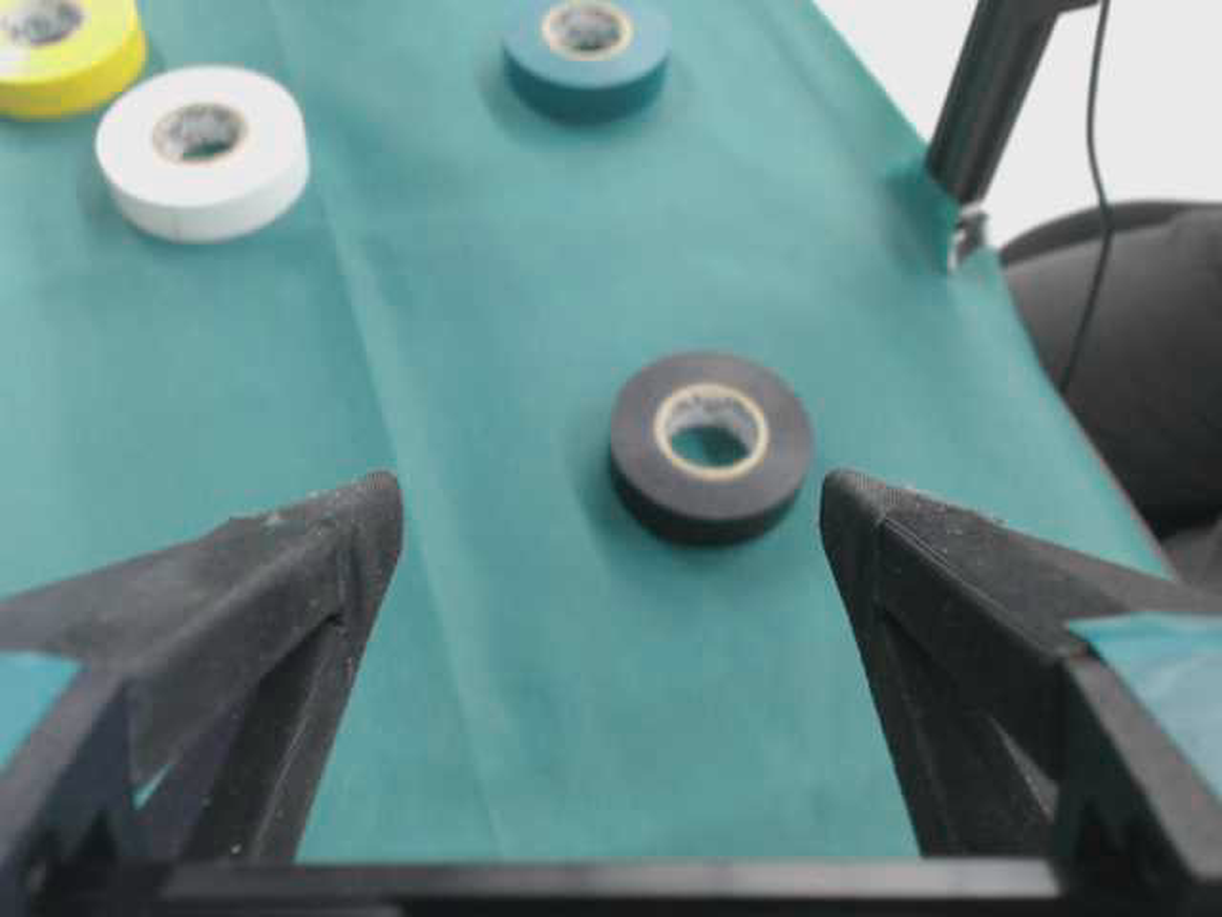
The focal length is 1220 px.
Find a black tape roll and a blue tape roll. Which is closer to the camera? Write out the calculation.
Black tape roll: at (697, 505), depth ≈ 38.0 cm
Blue tape roll: at (583, 58), depth ≈ 50.2 cm
Compare the depths: 38.0 < 50.2
Closer: black tape roll
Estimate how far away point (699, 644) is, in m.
0.374
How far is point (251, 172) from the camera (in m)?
0.453
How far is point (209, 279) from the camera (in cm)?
44.7
